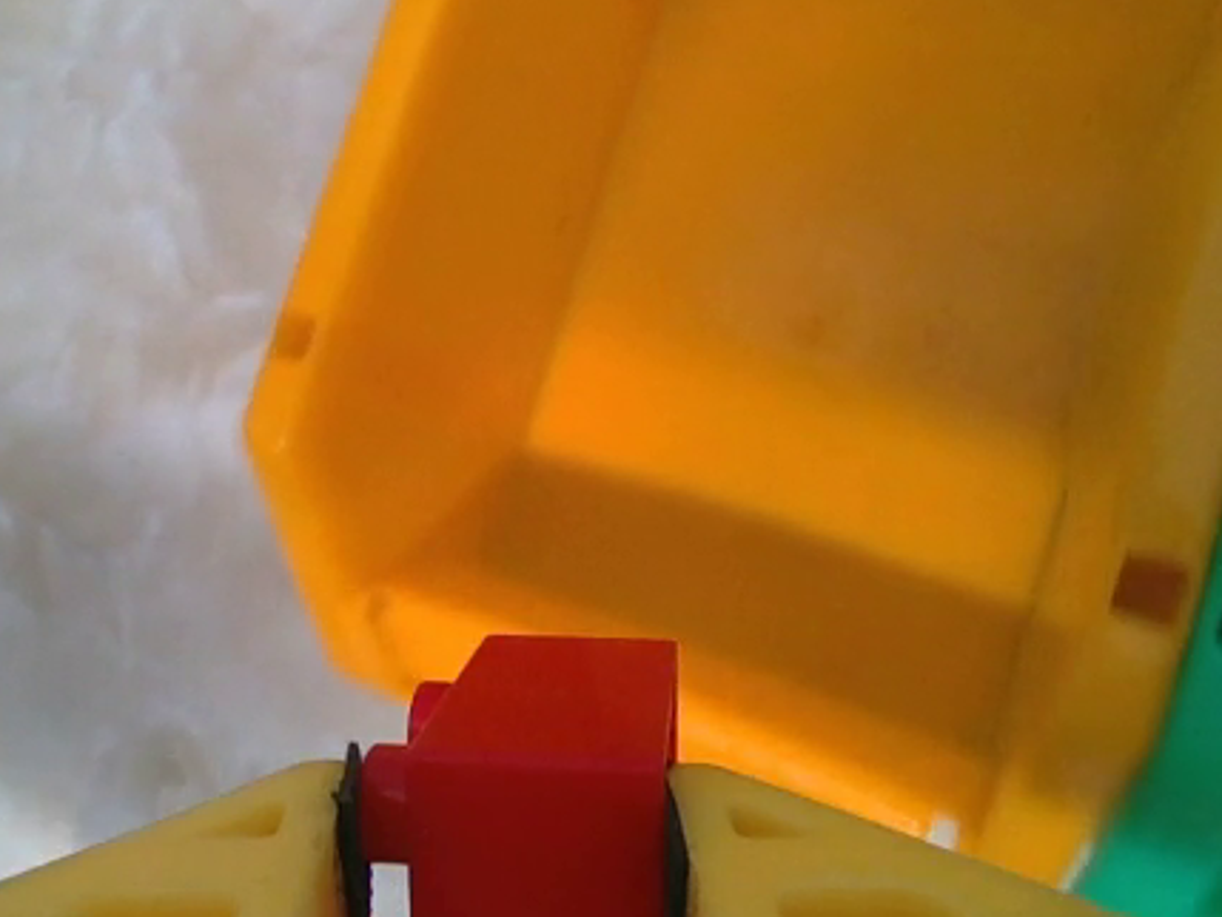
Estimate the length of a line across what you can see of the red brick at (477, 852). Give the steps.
Real span ≈ 2.3 cm
Edge pixels: (360, 852), (667, 852)
Span in the image = 667 - 360 = 307 px
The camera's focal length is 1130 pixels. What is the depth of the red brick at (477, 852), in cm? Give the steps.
Distance from the camera = focal length × real span / span in the image = 1130 × 2.3 / 307 = 8.5 cm
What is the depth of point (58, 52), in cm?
30.1
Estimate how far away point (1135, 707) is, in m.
0.117
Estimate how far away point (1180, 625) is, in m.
0.116
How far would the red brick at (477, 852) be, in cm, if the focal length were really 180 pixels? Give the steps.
Distance from the camera = focal length × real span / span in the image = 180 × 2.3 / 307 = 1.3 cm
